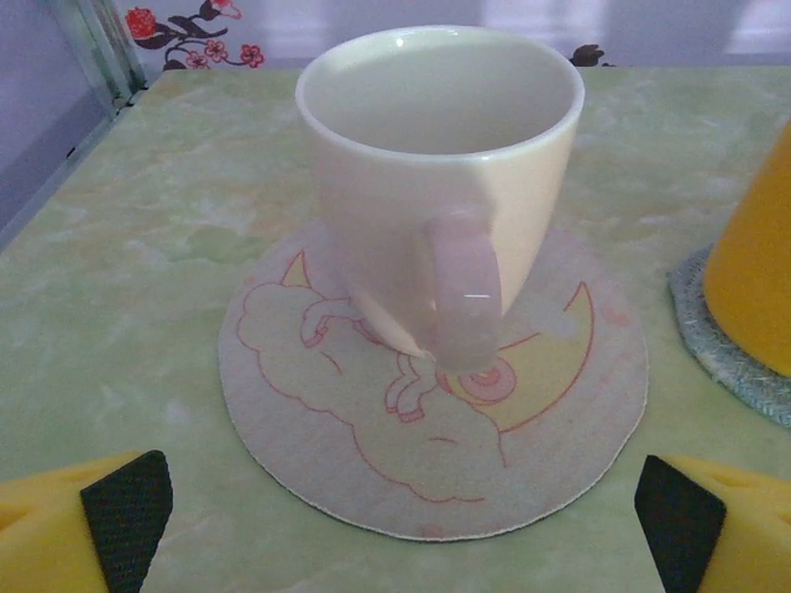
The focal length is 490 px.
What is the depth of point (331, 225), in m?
0.149
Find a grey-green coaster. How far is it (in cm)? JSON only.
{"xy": [729, 360], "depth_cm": 18.8}
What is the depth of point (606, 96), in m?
0.342
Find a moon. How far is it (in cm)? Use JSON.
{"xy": [554, 368], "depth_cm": 19.2}
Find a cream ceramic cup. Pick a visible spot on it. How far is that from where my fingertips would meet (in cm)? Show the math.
Where the fingertips would meet: at (401, 447), depth: about 9.5 cm
Cream ceramic cup: at (440, 161), depth: about 11.1 cm
Ahead = object depth - fingertip depth = 11.1 - 9.5 = 1.6 cm
Right of the fingertips: about 0.9 cm
Down from the fingertips: about -6.0 cm
Distance = sqrt(ahead^2 + right^2 + down^2) = sqrt(1.6^2 + 0.9^2 + (-6.0)^2) = 6.3 cm
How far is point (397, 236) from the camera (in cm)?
13.0
